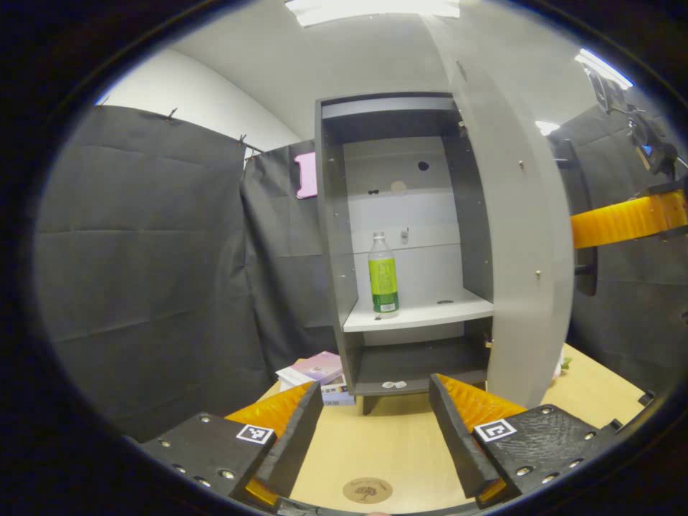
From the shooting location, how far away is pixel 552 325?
0.21 m

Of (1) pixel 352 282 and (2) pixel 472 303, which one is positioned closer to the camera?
(2) pixel 472 303

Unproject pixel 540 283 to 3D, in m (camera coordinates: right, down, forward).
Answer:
(0.290, 0.043, 0.247)

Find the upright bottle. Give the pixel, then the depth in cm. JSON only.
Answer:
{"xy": [383, 274], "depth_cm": 49.9}

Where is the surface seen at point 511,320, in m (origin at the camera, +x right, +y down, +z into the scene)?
(0.313, 0.136, 0.333)

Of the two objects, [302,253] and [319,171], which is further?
[302,253]

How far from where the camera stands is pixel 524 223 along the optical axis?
0.910ft

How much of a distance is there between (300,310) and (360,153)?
2.731 ft

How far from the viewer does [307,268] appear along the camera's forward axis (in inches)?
42.07

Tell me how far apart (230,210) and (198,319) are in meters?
0.65

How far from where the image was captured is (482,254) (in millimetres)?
497

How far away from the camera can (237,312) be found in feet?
3.31

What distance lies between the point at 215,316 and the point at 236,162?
98.2 centimetres

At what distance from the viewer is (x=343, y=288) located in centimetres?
54.4

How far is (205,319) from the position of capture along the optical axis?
2.782ft

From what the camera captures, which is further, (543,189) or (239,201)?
(239,201)

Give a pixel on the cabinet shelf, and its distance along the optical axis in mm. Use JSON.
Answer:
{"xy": [431, 312], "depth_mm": 486}

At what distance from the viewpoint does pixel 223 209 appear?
105.3cm

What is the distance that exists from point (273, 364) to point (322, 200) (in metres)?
1.07
